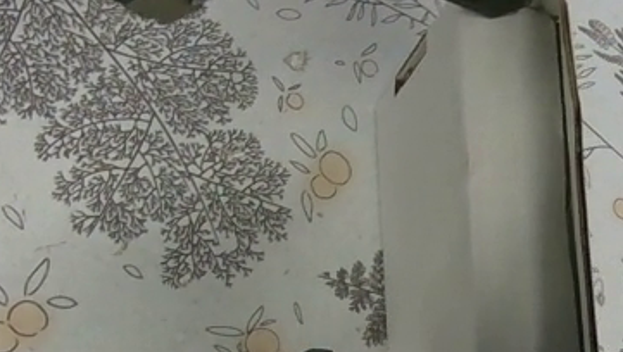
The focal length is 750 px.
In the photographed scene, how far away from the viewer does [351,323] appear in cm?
22.9

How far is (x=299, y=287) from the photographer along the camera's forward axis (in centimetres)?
22.9

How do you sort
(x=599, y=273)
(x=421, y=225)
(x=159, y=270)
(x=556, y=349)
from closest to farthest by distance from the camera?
1. (x=556, y=349)
2. (x=421, y=225)
3. (x=159, y=270)
4. (x=599, y=273)

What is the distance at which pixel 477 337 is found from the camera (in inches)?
6.10

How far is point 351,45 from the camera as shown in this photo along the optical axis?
0.845 ft

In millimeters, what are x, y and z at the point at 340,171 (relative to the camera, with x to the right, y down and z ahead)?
(10, -1, 243)

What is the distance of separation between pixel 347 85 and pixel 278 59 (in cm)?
2.3

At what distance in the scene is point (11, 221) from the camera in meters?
0.220

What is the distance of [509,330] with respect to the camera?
0.152 m

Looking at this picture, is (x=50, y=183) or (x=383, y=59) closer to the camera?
(x=50, y=183)

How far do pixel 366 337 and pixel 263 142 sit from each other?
0.223ft

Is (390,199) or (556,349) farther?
(390,199)

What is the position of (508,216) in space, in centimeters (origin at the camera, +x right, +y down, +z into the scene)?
(4.3, 0.9, 16.0)

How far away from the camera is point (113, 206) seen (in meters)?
0.226

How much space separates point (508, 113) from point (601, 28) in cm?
14.3

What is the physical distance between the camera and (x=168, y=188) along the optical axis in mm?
231

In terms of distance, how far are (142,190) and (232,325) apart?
0.046m

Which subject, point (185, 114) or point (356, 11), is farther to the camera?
point (356, 11)

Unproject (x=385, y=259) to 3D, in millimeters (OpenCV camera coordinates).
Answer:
(23, 26, 230)

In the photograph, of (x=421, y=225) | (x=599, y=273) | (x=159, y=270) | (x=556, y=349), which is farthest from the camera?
(x=599, y=273)

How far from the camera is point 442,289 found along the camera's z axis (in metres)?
0.177

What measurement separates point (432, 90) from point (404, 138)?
2.7cm

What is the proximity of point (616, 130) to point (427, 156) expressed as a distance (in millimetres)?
115
